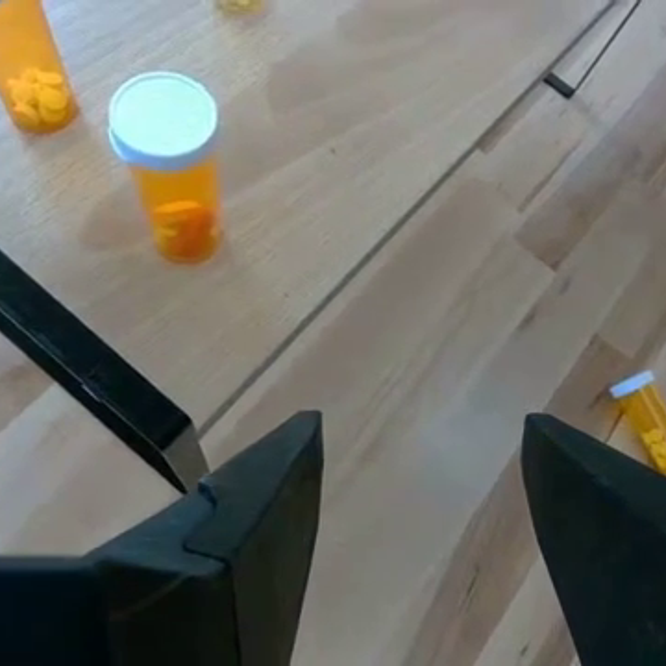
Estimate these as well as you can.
Prompt: Is the yellow bottle at <32, 73> the wrong answer to 'which is more to the right in this image, the yellow bottle at <32, 73> or the white cap at <163, 113>?'
1. yes
2. no
Response: 1

Prompt: Which half of the photo would a careless crop have to discard to lose the yellow bottle at <32, 73>, right or left?
1. left
2. right
Response: 1

